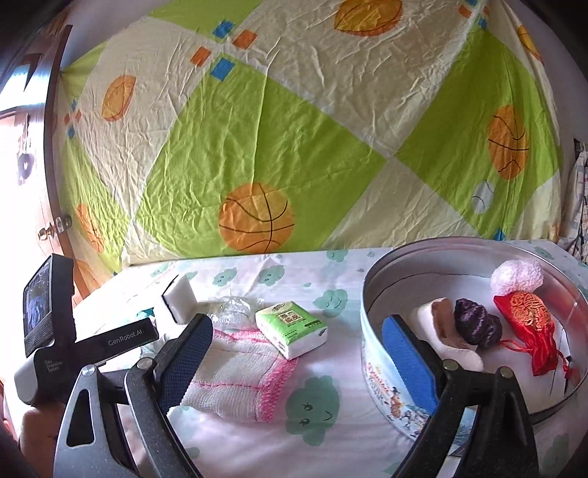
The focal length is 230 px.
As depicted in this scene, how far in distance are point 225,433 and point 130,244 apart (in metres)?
0.540

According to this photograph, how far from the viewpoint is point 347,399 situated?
15.7cm

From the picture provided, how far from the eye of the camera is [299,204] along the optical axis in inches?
15.26

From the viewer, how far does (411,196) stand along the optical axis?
0.369m

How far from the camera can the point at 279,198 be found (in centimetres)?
38.2

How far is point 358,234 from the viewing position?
418 mm

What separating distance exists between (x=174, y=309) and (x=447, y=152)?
51.9cm

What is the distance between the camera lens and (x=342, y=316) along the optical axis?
26.1 centimetres

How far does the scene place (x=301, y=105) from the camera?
0.997 feet

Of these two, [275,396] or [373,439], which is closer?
[373,439]

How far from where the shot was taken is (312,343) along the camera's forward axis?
0.698 feet

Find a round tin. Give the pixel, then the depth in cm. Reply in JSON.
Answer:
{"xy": [382, 371], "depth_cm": 12.8}

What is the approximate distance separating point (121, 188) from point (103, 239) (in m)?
0.204

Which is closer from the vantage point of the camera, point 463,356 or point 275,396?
point 463,356

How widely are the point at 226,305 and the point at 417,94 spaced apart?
44.5 centimetres

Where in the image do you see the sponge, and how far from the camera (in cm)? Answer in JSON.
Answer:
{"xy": [180, 298], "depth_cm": 28.2}

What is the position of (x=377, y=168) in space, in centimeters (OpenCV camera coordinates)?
(13.6, -14.2, 34.4)

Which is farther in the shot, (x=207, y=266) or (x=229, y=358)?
(x=207, y=266)

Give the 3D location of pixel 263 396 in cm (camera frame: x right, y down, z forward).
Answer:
(-2.5, 10.8, 14.5)

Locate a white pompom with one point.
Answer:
[518,276]

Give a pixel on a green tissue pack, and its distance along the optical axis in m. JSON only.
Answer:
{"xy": [290, 327], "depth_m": 0.214}

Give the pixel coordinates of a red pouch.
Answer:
[529,331]
